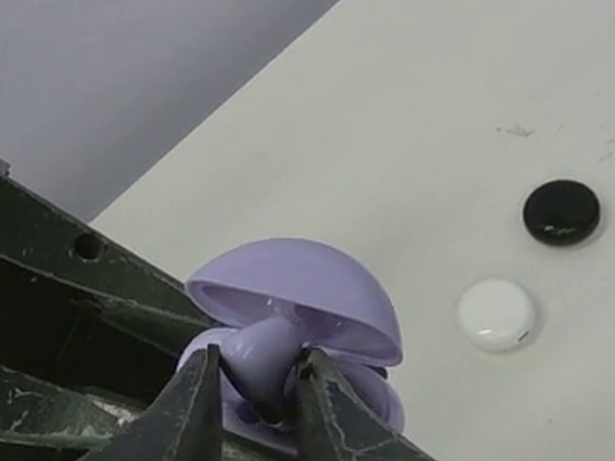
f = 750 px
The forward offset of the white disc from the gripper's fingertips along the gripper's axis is 201 mm.
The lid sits 17 mm from the gripper's fingertips.
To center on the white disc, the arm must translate right.
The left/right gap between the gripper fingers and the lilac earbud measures 2 mm right.
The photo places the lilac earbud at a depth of 148 mm.
